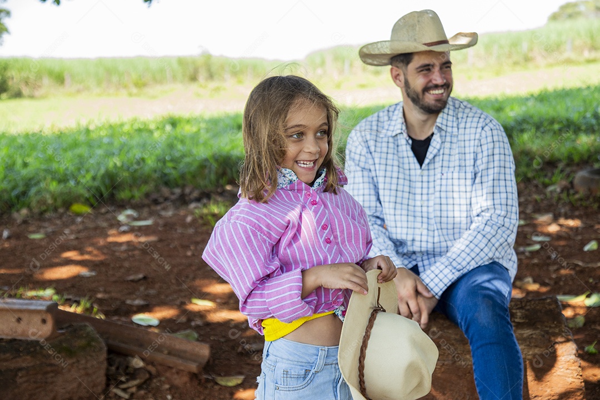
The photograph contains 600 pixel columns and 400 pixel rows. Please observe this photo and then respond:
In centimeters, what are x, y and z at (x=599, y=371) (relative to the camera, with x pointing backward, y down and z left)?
(-276, 82, -143)

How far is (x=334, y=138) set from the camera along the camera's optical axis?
183 centimetres

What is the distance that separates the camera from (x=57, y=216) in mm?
5195

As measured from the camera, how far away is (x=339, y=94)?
6.44ft

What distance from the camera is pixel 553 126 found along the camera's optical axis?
6.81m

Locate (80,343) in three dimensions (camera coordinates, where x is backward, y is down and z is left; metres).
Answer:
(-2.50, 0.62, 0.95)

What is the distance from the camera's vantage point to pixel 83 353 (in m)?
2.48

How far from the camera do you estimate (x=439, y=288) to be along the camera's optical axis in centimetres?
248

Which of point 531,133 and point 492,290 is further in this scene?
point 531,133

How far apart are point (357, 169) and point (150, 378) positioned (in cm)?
142

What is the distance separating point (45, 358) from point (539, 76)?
530 inches

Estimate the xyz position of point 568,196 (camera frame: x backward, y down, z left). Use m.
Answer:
(-5.20, -0.03, -2.42)

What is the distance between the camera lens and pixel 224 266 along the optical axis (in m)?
1.60

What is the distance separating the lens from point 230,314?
11.2ft

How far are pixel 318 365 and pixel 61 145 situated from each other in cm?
630

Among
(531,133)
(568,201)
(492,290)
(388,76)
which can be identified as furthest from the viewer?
(388,76)

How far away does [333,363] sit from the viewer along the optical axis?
1.67 metres

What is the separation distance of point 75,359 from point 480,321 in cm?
168

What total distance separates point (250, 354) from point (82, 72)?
1493 centimetres

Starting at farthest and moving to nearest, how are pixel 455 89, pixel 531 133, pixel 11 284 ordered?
pixel 455 89
pixel 531 133
pixel 11 284

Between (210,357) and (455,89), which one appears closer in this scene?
(210,357)

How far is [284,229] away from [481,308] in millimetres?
1027

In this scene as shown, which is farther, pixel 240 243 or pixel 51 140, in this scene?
pixel 51 140
